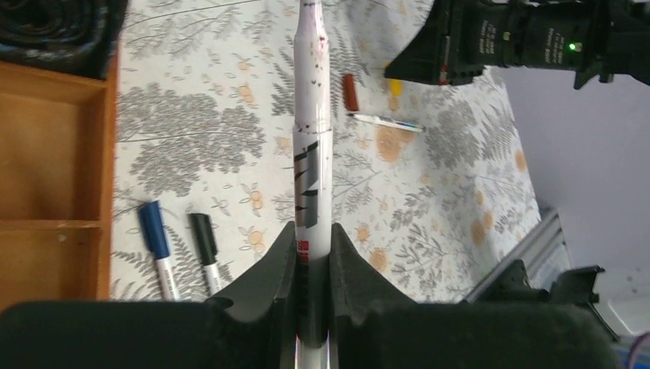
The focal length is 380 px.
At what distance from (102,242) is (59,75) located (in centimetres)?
9.7

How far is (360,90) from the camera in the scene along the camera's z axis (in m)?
0.443

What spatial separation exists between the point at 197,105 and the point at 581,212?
0.750 metres

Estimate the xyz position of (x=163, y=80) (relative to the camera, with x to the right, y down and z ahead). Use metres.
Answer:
(-0.128, -0.082, 0.297)

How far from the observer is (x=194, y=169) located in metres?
0.305

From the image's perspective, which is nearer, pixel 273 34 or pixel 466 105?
pixel 273 34

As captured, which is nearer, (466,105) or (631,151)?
(466,105)

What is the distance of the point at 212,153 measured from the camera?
316 mm

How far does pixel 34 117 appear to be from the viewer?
0.777ft

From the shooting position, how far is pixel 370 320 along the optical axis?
3.4cm

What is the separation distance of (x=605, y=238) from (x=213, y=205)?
0.755m

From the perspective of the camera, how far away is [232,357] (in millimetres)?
39

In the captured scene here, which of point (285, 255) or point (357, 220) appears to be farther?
point (357, 220)

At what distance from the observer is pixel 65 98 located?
9.50 inches

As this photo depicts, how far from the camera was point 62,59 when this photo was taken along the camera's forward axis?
0.655 feet

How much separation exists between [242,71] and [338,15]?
15.8 cm

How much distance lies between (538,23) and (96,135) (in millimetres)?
359

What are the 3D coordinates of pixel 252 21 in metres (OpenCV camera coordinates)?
(-0.069, -0.155, 0.359)

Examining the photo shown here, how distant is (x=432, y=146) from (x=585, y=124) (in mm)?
368

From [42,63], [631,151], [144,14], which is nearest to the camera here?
[42,63]

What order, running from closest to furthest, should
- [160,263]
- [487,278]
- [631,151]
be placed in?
[160,263] < [487,278] < [631,151]

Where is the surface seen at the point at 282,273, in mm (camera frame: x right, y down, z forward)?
(-10, 21, 91)

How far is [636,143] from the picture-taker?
64.5 cm
